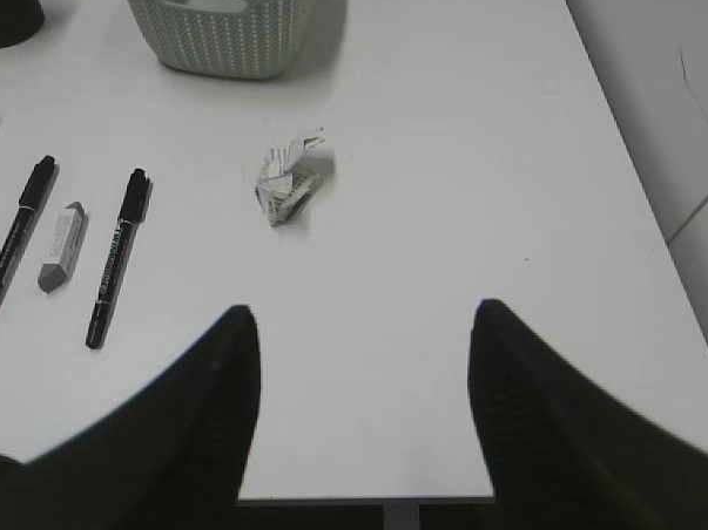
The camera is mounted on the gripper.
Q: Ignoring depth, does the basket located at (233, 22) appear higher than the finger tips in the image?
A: Yes.
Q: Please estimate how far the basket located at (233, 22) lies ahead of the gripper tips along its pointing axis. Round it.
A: The basket located at (233, 22) is 0.38m ahead.
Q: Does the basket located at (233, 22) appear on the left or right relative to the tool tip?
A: From what I can see, left.
